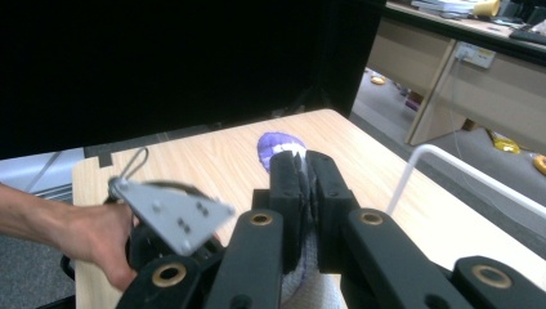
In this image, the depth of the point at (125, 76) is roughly 107.5 cm.
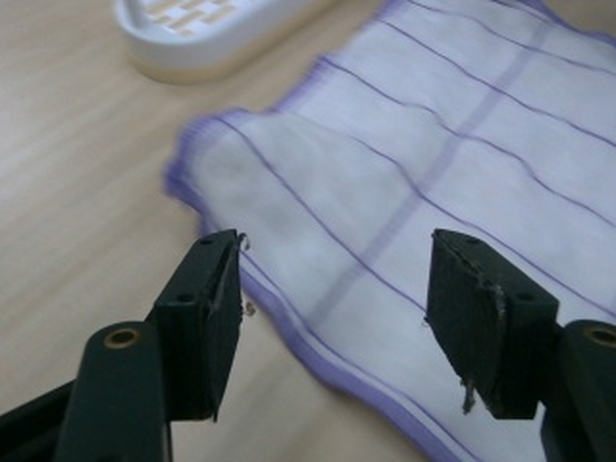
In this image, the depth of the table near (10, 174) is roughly 18.4 cm.
